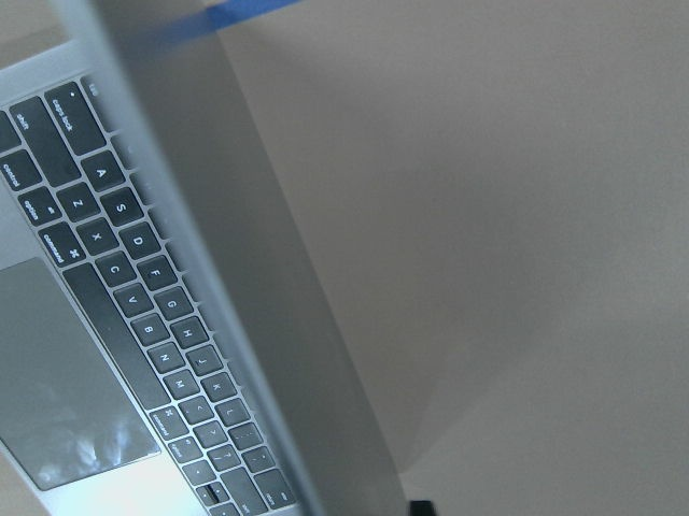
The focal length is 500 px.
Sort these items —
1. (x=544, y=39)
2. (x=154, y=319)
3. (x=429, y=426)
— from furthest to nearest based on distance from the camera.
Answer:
(x=429, y=426)
(x=154, y=319)
(x=544, y=39)

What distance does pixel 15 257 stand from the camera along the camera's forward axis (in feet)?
0.84

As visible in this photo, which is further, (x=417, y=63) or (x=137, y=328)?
(x=137, y=328)

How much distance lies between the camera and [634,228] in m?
0.26

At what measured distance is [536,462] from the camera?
32.0 centimetres

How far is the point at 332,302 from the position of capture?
11.11 inches

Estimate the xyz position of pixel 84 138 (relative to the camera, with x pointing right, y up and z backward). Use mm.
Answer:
(-123, 58, -237)

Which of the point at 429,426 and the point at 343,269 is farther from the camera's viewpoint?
the point at 429,426

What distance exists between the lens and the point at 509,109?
0.24 meters

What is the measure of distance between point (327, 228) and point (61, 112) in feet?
0.45

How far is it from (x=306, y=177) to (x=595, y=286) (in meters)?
0.17

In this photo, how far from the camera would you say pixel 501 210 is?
258mm

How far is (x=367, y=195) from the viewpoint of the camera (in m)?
0.26

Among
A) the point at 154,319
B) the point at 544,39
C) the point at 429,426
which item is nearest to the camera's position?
the point at 544,39

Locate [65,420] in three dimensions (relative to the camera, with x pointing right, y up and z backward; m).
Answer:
(-0.165, -0.095, -0.294)

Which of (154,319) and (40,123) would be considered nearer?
(40,123)

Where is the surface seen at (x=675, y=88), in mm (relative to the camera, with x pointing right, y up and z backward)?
(157, 82, -236)

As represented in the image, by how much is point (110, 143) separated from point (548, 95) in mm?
210

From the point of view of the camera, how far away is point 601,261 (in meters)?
0.27

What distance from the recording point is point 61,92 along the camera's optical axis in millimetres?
230

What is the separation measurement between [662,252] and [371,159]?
0.535 feet

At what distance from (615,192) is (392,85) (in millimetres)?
126

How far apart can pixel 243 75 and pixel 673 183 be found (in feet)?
0.73
